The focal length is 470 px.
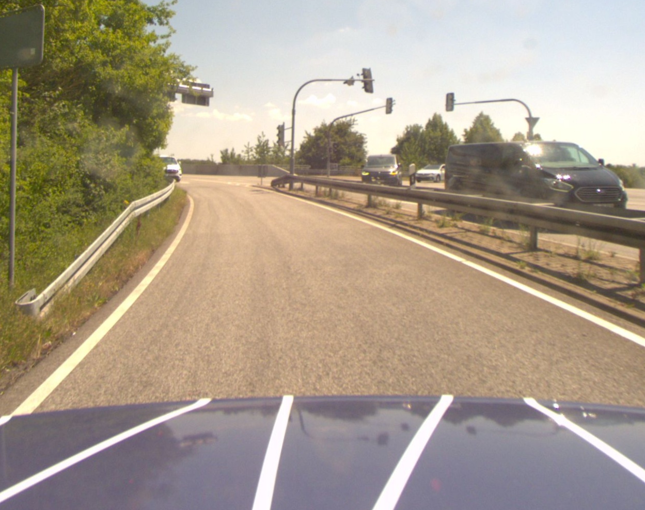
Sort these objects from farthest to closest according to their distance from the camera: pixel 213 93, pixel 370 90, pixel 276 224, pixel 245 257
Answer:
1. pixel 213 93
2. pixel 370 90
3. pixel 276 224
4. pixel 245 257

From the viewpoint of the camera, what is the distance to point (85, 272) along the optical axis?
6284 millimetres

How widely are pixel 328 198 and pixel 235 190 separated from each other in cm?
803

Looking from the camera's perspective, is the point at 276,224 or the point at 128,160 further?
the point at 128,160

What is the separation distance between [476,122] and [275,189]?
128ft

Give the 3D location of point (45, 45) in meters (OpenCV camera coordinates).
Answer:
(-6.04, -4.46, 9.19)

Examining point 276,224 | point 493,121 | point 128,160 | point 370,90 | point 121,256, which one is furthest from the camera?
point 493,121

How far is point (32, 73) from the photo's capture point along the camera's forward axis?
5.51 meters

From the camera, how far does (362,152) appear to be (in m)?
51.9

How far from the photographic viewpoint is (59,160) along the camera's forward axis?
844 cm

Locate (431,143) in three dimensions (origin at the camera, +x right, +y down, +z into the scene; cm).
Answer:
(1337, -1368, 5751)

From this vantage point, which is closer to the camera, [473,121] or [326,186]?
[326,186]

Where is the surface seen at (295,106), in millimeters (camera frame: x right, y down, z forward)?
(-1372, -7296, 22453)

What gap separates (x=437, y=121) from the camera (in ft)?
192

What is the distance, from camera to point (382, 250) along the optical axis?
28.1 feet

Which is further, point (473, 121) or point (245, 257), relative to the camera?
point (473, 121)

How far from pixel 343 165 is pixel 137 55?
37571 millimetres

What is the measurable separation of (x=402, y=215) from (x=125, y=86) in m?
8.29

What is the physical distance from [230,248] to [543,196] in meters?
6.95

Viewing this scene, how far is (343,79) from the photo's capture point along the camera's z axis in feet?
76.3

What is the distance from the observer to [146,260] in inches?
304

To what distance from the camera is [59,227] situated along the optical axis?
9060 mm

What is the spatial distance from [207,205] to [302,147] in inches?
1463
